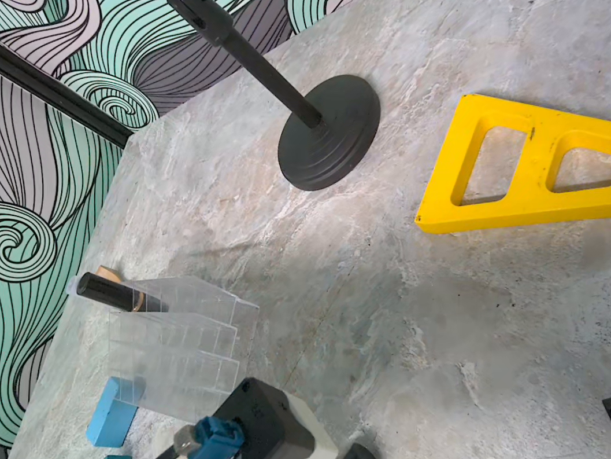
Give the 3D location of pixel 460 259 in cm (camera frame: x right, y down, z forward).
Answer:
(9.4, 1.7, 23.1)

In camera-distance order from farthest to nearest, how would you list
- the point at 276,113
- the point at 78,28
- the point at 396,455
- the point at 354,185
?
the point at 78,28
the point at 276,113
the point at 354,185
the point at 396,455

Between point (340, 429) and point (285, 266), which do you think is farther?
point (285, 266)

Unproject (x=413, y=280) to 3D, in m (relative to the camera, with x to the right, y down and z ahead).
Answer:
(0.070, 0.031, 0.247)

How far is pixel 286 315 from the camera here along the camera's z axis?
1.011 ft

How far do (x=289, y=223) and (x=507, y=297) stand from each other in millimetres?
181

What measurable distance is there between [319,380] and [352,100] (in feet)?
0.681

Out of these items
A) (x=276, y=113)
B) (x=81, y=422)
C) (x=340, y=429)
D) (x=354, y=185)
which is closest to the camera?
(x=340, y=429)

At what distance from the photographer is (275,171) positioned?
369mm

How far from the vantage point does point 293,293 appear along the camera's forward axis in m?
0.310

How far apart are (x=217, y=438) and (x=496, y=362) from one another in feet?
0.482

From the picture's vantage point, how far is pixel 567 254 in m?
0.197

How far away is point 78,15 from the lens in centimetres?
58.1

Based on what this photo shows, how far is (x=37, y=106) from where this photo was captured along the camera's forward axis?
68.3cm

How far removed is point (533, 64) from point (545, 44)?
0.042ft

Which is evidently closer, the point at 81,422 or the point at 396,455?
the point at 396,455

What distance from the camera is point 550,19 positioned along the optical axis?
243 mm

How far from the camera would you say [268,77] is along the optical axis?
11.49 inches

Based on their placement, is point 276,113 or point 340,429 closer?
point 340,429

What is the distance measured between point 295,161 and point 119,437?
31.4cm

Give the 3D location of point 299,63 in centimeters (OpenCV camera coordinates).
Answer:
(-0.5, -15.4, 40.0)

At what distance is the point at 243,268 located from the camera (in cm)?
35.9

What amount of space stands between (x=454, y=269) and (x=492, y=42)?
0.147 m
